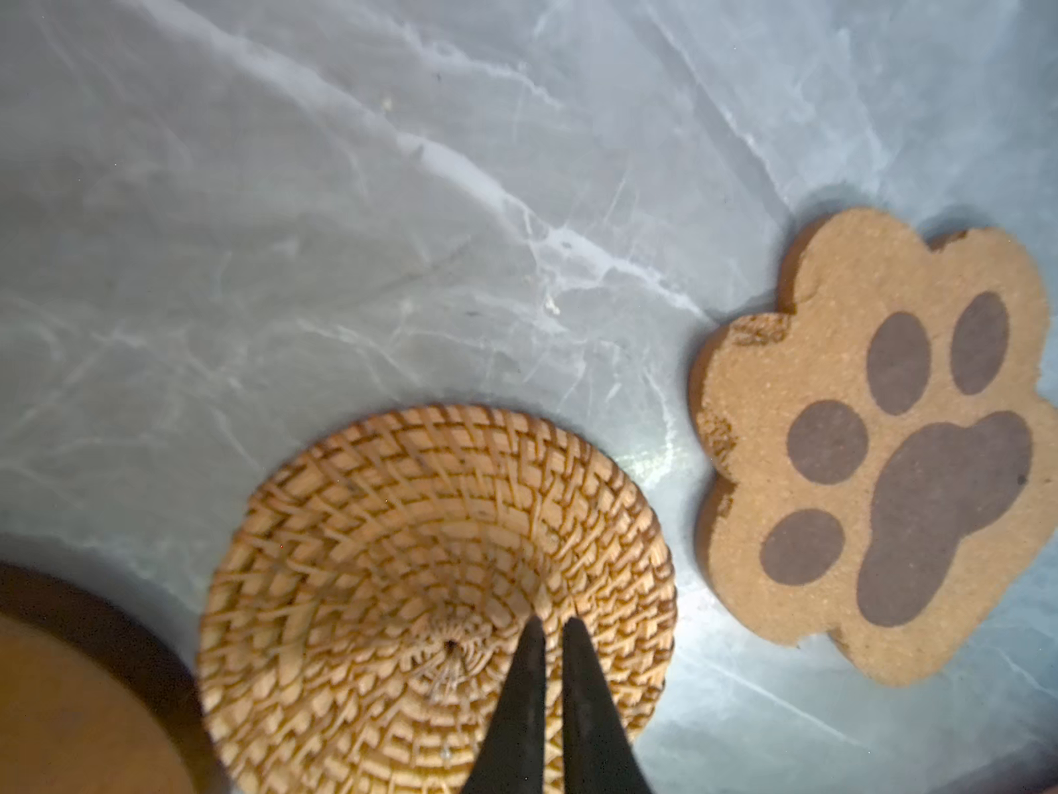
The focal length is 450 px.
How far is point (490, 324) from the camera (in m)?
0.099
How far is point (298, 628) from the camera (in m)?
0.094
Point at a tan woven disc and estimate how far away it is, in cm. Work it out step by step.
Location: (445, 521)
Edges: (208, 601), (674, 601)
Apparent span = 674 − 208 = 466 px
Physical span ≈ 10.3 cm
Distance = focal length × physical span ÷ apparent span = 450 × 10.3 ÷ 466 = 9.9 cm
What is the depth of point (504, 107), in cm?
9.4
